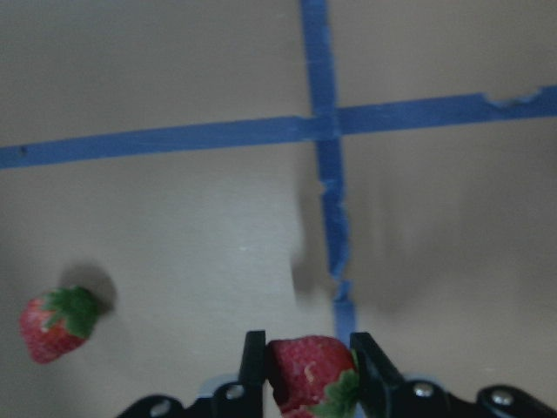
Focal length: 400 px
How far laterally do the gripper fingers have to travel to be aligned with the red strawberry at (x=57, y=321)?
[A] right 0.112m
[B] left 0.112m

[B] left 0.112m

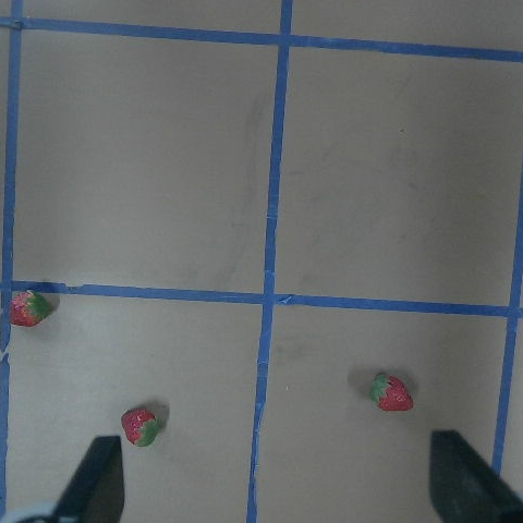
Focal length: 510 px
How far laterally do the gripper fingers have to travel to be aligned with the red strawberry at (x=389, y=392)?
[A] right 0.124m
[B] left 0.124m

[A] right 0.124m

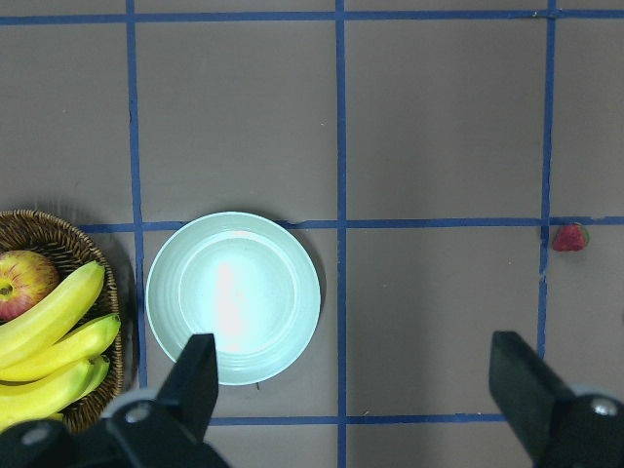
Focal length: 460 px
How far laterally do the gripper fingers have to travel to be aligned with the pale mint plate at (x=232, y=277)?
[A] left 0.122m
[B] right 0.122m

[A] left 0.122m

